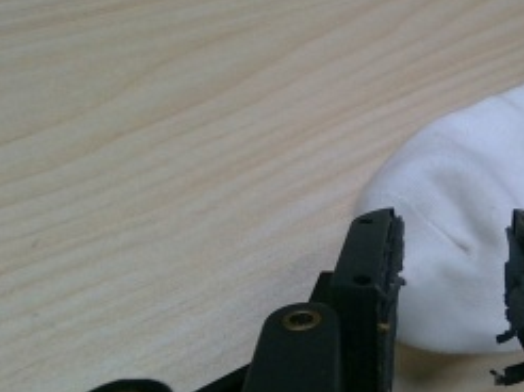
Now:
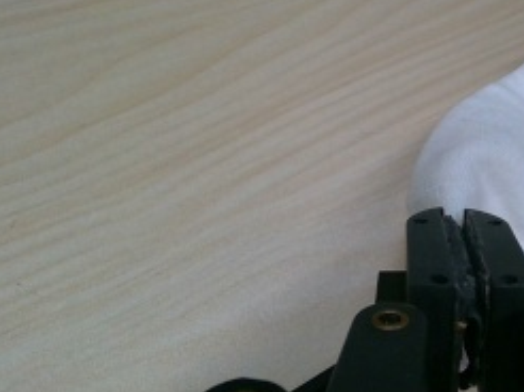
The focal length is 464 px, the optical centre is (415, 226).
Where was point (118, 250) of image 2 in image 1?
[148, 276]
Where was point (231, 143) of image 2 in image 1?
[278, 156]
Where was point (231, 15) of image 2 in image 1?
[280, 18]
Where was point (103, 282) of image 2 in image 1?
[129, 314]
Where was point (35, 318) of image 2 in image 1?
[50, 356]
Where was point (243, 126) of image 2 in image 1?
[292, 137]
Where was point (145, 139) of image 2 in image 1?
[184, 150]
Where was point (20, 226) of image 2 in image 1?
[42, 246]
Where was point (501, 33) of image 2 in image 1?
out of view
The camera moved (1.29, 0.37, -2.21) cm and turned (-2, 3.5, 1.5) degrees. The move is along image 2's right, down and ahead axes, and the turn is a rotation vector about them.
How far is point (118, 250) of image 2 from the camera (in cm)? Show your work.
In image 1: (148, 276)
Lens distortion: small
Corrected for the turn = (148, 276) rotated by (2, -3.5, -1.5) degrees = (111, 269)
Parallax in y = 269 − 250 = 19 px
Pixels from centre = 269 − 226 = 43 px
Depth = (focal length × move down − pixels from centre × move ahead) / parallax = (464 × 0.37 − 43 × (-2.21)) / 19 = (171.68 − (-95.03)) / 19 = 266.71 / 19 = 14.0 cm
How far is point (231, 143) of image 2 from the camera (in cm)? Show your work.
In image 1: (278, 156)
Lens distortion: small
Corrected for the turn = (278, 156) rotated by (2, -3.5, -1.5) degrees = (244, 142)
Parallax in x = 244 − 231 = 13 px
Pixels from centre = 244 − 415 = -171 px
Depth = (focal length × move right − pixels from centre × move ahead) / parallax = (464 × 1.29 − (-171) × (-2.21)) / 13 = (598.56 − 377.91) / 13 = 220.65 / 13 = 17.0 cm
